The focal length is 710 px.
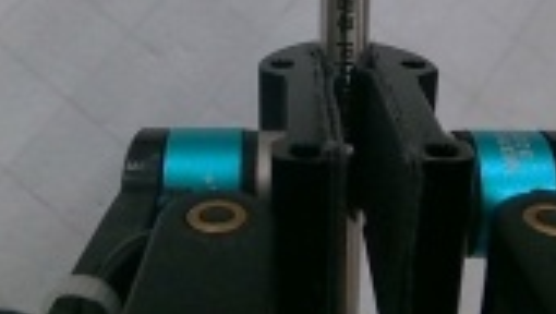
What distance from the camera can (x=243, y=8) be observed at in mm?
163

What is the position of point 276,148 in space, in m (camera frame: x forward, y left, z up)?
(0.080, 0.000, 0.001)

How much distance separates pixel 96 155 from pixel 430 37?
0.268 ft

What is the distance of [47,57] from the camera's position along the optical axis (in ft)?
0.509

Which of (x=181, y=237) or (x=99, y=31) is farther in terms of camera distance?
(x=99, y=31)

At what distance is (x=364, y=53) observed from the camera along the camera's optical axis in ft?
0.316

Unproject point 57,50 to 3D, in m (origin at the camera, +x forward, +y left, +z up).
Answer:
(0.156, 0.049, 0.024)

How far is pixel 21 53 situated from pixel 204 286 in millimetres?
110

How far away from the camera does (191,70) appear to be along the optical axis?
0.522ft

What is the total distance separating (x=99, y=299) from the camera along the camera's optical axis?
0.220 feet

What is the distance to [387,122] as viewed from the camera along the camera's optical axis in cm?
8.4

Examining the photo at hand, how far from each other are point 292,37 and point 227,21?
0.051ft

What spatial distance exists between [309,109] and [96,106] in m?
0.082

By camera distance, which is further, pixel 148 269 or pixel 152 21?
pixel 152 21

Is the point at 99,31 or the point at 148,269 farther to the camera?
the point at 99,31

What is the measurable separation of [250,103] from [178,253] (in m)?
0.096

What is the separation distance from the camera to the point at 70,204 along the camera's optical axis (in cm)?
15.1

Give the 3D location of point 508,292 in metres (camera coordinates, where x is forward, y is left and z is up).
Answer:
(0.070, -0.022, -0.013)

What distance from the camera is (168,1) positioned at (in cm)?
16.1

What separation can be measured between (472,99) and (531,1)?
0.031 meters

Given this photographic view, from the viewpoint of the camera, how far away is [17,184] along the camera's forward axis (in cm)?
15.0
